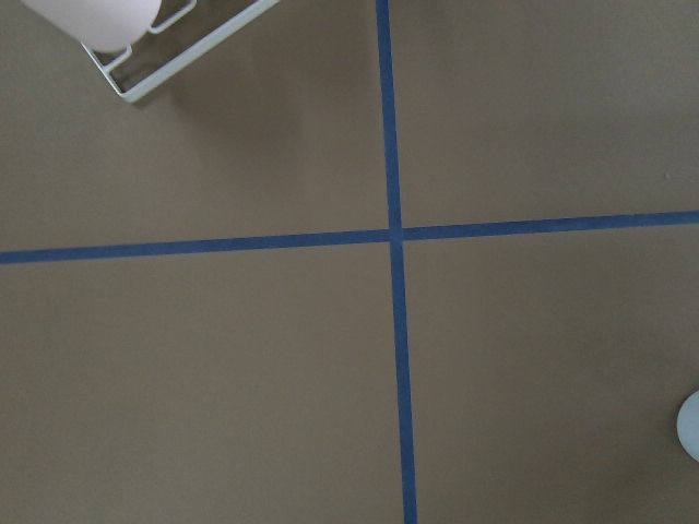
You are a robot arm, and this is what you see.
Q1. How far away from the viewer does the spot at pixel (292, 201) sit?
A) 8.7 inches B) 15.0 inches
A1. B) 15.0 inches

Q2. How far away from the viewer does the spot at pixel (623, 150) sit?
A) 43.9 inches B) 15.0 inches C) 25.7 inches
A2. B) 15.0 inches

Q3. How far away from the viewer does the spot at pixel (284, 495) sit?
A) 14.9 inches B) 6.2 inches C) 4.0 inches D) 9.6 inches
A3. A) 14.9 inches

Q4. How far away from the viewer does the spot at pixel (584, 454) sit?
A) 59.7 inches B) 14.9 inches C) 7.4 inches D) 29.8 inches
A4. B) 14.9 inches

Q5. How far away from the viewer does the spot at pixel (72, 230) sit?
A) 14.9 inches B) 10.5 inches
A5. A) 14.9 inches

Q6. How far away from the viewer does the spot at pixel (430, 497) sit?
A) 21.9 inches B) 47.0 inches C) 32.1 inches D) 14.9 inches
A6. D) 14.9 inches

